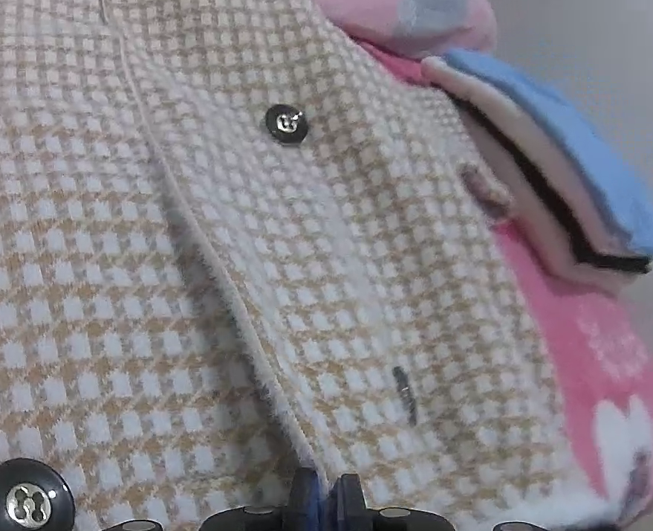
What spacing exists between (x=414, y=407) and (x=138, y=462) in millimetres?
129

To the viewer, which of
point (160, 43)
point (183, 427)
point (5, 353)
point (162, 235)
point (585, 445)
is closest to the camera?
point (5, 353)

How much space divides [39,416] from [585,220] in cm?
47.1

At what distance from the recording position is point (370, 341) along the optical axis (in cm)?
23.6

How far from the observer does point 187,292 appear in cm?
18.8

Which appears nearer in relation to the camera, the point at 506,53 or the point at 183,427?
the point at 183,427

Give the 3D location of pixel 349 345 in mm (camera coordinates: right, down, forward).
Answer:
(9, 32, 225)

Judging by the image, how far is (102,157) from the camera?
20.3cm

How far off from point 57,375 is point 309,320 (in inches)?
4.11

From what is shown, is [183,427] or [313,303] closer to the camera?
[183,427]

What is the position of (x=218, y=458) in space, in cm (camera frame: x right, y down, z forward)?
(-3.3, 5.8, 15.9)

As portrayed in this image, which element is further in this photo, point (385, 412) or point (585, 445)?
point (585, 445)

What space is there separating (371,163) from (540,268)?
28.6 cm

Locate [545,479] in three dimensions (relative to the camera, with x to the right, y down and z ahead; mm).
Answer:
(102, 96, 228)

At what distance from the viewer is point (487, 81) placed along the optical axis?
540 millimetres

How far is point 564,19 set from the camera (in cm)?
138.0

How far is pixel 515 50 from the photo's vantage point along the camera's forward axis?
150.1 cm

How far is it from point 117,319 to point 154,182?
0.216 feet

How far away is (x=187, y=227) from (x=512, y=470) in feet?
0.564

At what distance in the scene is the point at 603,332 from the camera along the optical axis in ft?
1.742

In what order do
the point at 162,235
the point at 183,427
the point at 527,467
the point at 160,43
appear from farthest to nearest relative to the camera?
the point at 160,43 > the point at 527,467 > the point at 162,235 > the point at 183,427

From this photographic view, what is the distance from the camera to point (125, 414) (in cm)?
14.8

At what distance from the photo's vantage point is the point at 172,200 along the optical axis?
209mm
